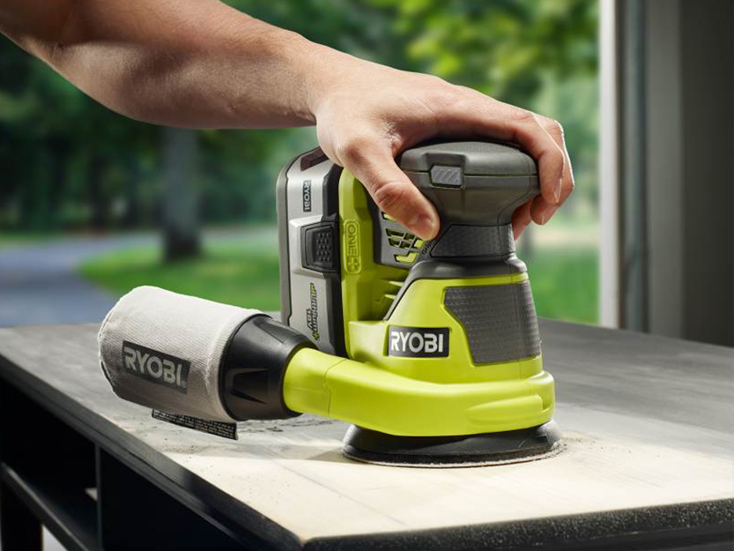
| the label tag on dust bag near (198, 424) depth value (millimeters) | 1003 |
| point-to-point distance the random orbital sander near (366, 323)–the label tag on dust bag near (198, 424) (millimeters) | 117 |
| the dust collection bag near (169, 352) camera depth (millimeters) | 992 |
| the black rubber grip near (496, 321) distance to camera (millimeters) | 943 |
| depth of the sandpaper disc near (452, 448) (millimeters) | 925 |
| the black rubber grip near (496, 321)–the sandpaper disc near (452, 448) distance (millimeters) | 77 |
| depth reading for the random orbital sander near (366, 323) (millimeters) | 991 |
